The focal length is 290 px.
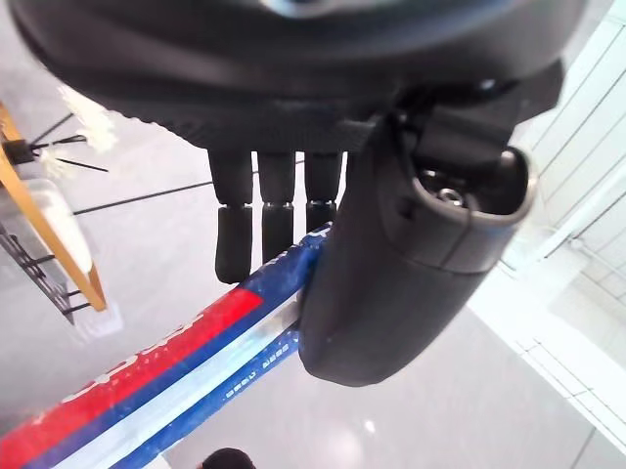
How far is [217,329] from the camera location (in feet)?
0.30

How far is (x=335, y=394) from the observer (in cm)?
90.7

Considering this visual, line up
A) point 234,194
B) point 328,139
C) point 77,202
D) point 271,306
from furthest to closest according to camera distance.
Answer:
point 77,202, point 234,194, point 271,306, point 328,139

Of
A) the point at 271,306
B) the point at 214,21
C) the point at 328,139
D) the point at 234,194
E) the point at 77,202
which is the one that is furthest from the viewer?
the point at 77,202

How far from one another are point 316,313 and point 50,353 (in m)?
0.75

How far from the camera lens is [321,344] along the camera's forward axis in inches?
3.27

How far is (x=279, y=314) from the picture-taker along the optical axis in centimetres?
9.5

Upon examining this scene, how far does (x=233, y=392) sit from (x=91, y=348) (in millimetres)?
737

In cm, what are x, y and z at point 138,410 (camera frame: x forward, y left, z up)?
(8.2, 4.9, -4.6)

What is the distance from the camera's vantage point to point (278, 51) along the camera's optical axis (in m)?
0.04

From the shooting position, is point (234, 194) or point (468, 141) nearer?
point (468, 141)

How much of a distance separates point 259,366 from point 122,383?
0.131 ft

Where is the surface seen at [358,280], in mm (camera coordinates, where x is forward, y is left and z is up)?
(64, -10, -8)

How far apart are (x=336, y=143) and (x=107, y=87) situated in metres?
0.04

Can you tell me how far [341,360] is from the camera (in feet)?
0.27

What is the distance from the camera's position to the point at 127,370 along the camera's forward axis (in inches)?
3.52

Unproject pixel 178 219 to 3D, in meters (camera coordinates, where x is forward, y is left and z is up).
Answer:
(0.774, 0.355, 0.068)

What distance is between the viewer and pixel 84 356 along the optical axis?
643 millimetres

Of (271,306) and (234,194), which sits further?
(234,194)

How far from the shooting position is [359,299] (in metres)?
0.07

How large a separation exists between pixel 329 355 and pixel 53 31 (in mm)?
86

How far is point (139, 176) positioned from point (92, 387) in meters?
0.70

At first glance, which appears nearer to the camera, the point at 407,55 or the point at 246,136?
the point at 407,55
